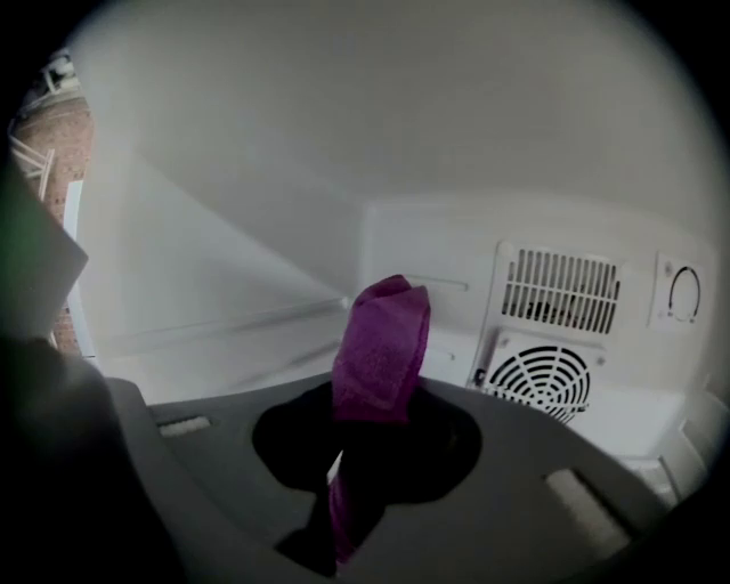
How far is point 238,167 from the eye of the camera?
0.070 m

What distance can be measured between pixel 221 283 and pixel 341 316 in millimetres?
107

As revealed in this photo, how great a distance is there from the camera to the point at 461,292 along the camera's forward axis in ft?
0.396

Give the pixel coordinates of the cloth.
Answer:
(382, 348)

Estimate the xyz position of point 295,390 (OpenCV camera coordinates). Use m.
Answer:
(-0.036, 0.051, 0.075)

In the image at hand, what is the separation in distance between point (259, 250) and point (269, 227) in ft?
0.052

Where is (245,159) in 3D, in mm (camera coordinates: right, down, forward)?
(-69, -73, 71)

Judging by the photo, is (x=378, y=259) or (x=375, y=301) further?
(x=378, y=259)

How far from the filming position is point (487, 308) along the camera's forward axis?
11.1 cm

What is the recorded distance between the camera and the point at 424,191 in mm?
112

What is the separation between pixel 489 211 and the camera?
10.2cm

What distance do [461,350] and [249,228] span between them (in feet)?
0.563

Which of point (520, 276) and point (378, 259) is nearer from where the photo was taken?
point (520, 276)

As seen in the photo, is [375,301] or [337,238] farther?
[337,238]

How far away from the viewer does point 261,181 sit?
8.4 centimetres

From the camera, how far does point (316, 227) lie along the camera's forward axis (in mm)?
125

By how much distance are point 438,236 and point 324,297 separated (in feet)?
0.347

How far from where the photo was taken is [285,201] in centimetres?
10.1
